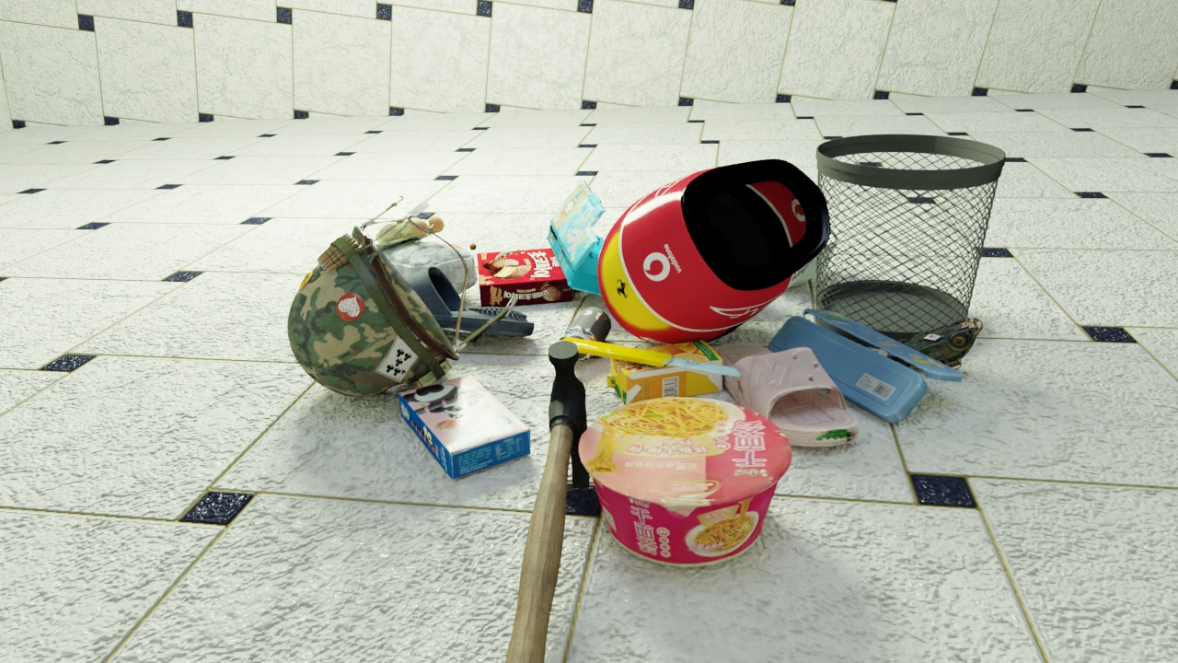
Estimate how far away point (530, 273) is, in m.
1.27
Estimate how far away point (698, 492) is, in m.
0.69
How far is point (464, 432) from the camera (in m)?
0.86
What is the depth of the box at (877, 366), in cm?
96.0
